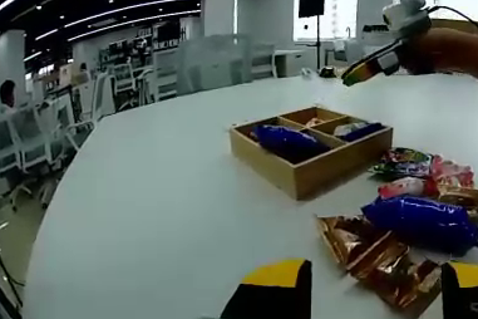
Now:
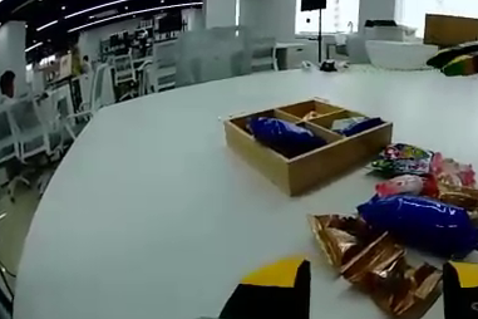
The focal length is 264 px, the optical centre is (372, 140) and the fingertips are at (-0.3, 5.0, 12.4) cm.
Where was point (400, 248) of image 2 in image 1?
[404, 245]
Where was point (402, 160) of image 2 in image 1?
[402, 163]
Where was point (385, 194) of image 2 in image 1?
[388, 195]
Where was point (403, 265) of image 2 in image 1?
[406, 262]
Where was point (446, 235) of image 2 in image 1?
[446, 233]
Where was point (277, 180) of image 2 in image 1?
[283, 185]
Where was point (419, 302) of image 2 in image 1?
[422, 295]
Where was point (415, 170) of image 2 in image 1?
[416, 172]
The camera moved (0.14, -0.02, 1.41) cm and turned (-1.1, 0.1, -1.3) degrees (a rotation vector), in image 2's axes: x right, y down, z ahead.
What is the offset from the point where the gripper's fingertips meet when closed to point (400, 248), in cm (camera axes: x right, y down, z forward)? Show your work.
Same point in image 1: (404, 245)
Lens distortion: small
With the camera's turn undone = (404, 245) rotated by (1.1, -0.1, 1.3) degrees = (401, 240)
Disparity in y = 240 - 248 = -8 px, too small to triangulate
Depth by eye ≈ 20.7 cm
Right of the camera ≈ 2.4 cm
Down from the camera ≈ 9.0 cm
From the fingertips = (right, down, depth) - fingertips = (2.4, 9.0, 20.7) - (-0.3, 5.0, 12.4) = (2.7, 4.0, 8.3) cm
Between the fingers? no
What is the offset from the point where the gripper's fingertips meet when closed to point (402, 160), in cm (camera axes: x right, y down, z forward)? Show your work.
Same point in image 1: (402, 163)
Lens distortion: small
With the camera's turn undone = (402, 163) rotated by (1.1, -0.1, 1.3) degrees = (401, 159)
Disparity in x = 401 - 402 = -1 px, too small to triangulate
Depth by eye ≈ 36.1 cm
Right of the camera = (x - centre x) × depth / focal length = (402 - 372) × 36.1 / 264 = 4.1 cm
Down from the camera = (y - centre y) × depth / focal length = (160 - 140) × 36.1 / 264 = 2.7 cm
From the fingertips = (right, down, depth) - fingertips = (4.1, 2.7, 36.1) - (-0.3, 5.0, 12.4) = (4.4, -2.3, 23.7) cm
Between the fingers? no
